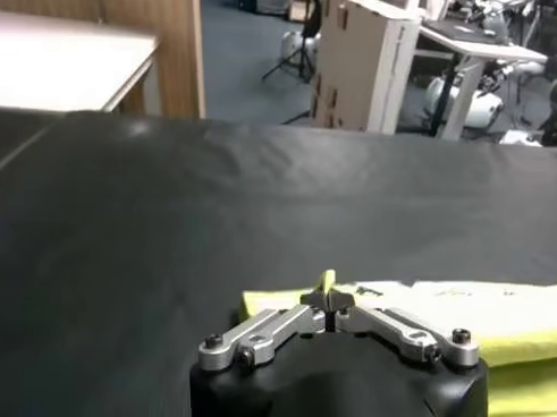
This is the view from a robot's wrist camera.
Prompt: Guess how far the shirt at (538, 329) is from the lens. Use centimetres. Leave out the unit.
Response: 23.7

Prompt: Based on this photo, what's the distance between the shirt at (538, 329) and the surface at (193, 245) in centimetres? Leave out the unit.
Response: 28.5

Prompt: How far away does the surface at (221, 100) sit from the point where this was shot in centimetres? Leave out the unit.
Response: 286.3

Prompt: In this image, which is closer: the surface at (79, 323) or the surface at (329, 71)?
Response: surface at (79, 323)

